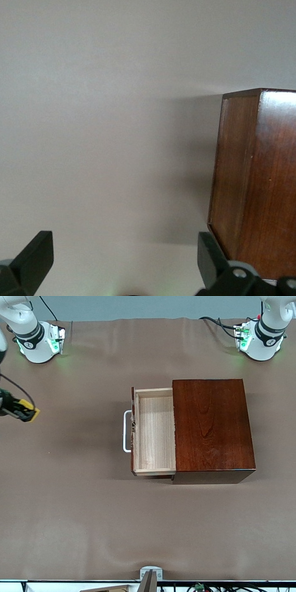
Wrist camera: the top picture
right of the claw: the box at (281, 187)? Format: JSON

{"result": true}

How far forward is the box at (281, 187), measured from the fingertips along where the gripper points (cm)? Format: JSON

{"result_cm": 25.5}

